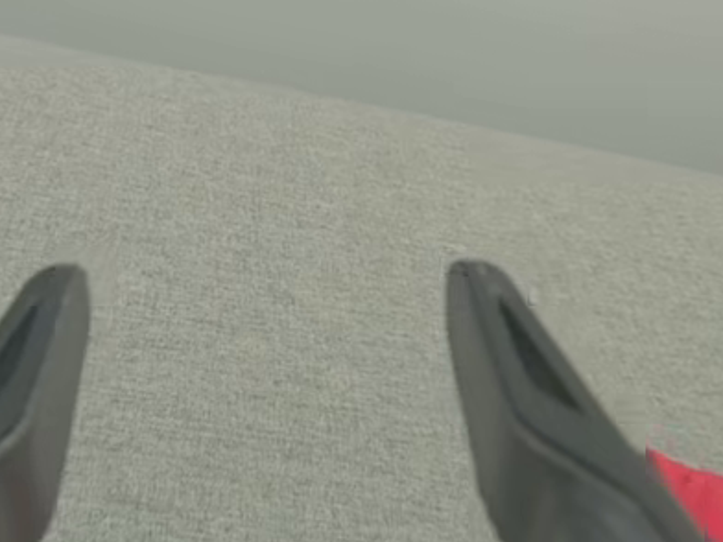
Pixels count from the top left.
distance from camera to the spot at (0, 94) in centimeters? 34.1 centimetres
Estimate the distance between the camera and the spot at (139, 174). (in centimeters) 31.9 centimetres
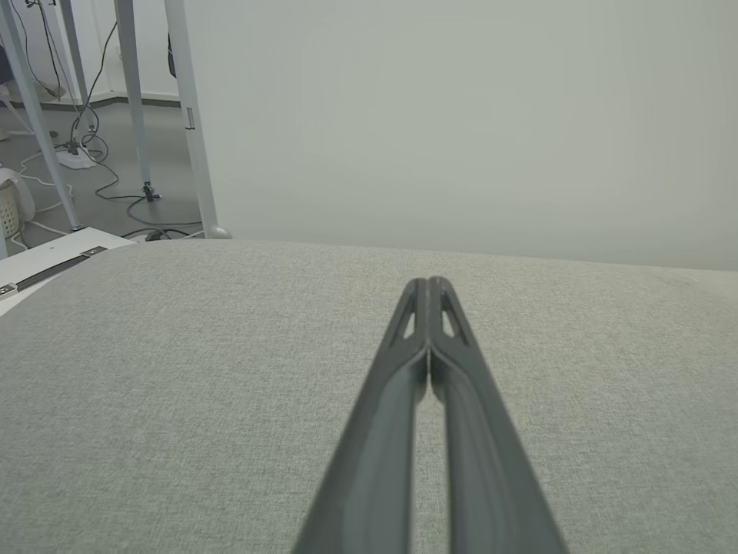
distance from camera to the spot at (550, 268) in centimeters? 40.9 centimetres
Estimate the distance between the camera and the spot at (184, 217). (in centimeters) 129.5 centimetres
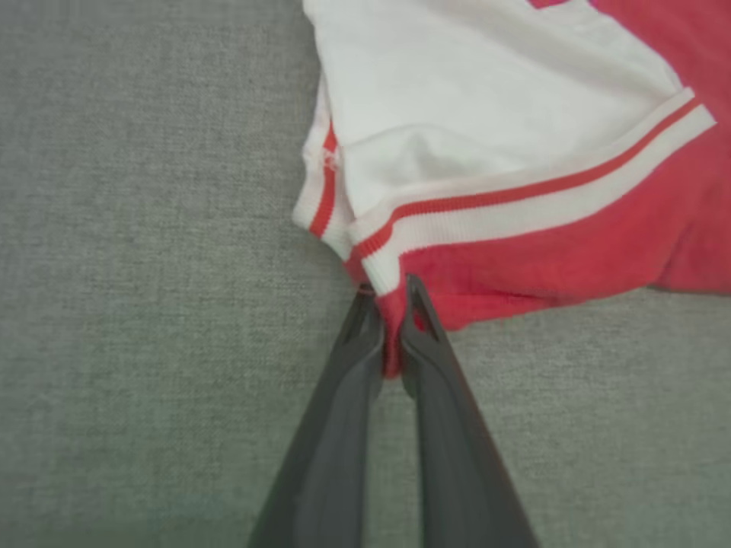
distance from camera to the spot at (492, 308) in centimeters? 11.2 centimetres
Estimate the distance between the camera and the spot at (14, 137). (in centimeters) 10.2 centimetres
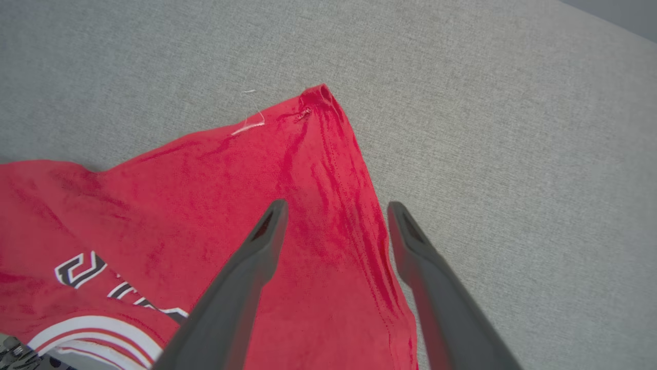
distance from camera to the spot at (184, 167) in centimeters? 19.6 centimetres
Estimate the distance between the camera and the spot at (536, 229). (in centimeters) 19.7 centimetres
